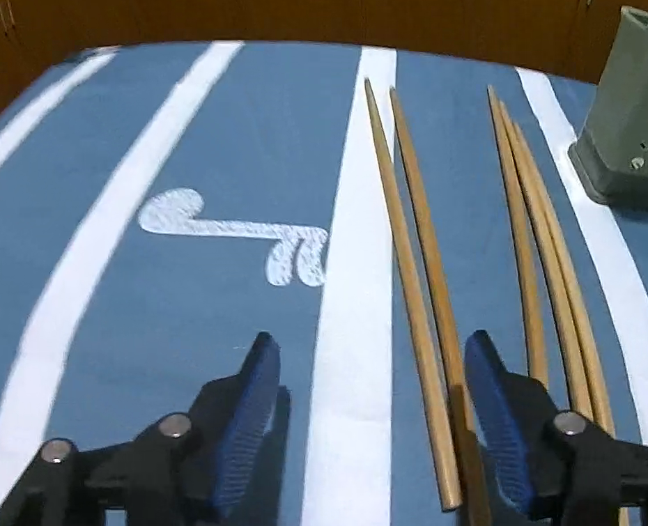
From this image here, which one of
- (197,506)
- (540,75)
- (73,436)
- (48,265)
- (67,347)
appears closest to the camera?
(197,506)

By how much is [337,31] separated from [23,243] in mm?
1311

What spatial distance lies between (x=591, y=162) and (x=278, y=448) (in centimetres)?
22.8

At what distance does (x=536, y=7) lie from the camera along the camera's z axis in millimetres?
1054

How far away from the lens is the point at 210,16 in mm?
1243

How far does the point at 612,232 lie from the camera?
19.6 centimetres

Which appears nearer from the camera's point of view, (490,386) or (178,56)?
(490,386)

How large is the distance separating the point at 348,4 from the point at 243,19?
1.162 ft

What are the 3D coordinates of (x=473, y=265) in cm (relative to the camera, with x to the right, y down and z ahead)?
(6.7, 0.1, 18.3)

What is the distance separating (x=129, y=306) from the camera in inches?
6.69

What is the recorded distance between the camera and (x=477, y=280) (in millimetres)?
179

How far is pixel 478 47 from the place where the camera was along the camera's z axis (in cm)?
121.7

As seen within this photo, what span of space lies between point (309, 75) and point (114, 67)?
180 mm

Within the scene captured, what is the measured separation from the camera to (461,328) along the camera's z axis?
16.3 cm

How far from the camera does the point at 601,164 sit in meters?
0.202

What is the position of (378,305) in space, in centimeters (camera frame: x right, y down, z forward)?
(2.2, 1.7, 17.1)

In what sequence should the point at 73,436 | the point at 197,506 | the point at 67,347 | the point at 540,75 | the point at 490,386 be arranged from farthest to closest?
the point at 540,75, the point at 67,347, the point at 73,436, the point at 490,386, the point at 197,506

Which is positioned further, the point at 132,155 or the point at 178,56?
the point at 178,56

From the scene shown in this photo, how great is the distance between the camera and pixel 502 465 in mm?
78

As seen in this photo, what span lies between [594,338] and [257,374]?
13.7 centimetres

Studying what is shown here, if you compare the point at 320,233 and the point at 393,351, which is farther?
the point at 320,233

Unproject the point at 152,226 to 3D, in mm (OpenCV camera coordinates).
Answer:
(-85, -17, 199)

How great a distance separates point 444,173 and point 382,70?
122 mm
